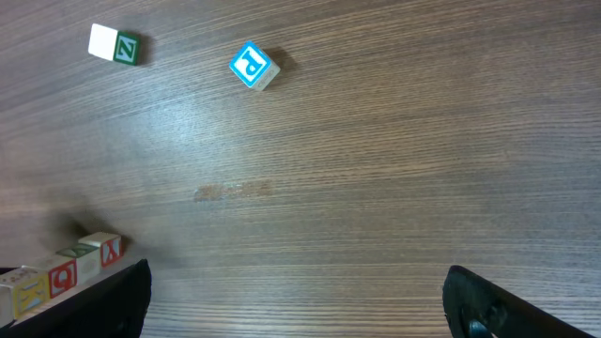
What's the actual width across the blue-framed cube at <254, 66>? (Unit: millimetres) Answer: 37
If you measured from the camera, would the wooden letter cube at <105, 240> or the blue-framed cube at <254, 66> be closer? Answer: blue-framed cube
